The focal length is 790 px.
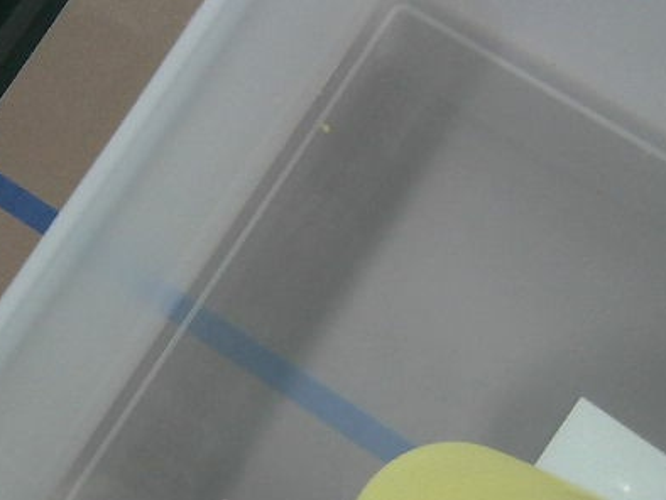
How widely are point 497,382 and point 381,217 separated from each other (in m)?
0.066

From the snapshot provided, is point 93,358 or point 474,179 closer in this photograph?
point 93,358

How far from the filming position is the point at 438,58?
27.3cm

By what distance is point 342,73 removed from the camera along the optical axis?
0.273 m

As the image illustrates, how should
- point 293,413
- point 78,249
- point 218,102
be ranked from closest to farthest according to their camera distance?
point 78,249
point 218,102
point 293,413

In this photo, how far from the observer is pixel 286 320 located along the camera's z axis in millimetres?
263

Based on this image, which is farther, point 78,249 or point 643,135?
point 643,135

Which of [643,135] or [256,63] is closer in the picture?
[256,63]

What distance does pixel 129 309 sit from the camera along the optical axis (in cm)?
23.3

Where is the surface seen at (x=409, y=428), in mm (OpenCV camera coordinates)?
(25, 58, 257)

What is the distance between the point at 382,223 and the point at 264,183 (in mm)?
43

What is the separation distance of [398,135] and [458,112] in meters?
0.022

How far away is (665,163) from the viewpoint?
266 mm

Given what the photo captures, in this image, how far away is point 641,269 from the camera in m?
0.262

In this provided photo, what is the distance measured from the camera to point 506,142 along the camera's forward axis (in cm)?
26.8

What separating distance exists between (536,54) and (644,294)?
0.087m

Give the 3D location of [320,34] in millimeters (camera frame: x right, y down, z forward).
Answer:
(-4, -70, 254)

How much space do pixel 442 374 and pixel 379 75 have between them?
0.341ft

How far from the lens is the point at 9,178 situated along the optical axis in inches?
10.72

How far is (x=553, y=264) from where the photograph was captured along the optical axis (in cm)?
26.3

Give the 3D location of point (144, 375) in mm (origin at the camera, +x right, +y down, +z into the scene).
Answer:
(-63, 42, 262)

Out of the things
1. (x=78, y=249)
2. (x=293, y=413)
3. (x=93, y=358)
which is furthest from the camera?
(x=293, y=413)

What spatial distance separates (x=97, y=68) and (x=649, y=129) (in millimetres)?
190
